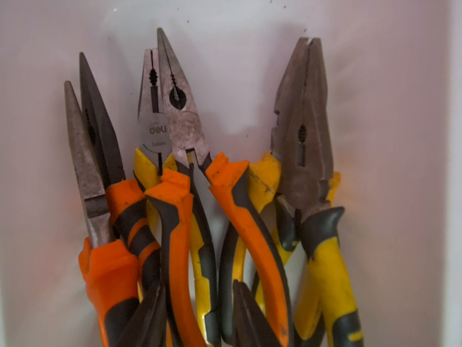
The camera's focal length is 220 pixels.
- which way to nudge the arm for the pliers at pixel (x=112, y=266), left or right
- left
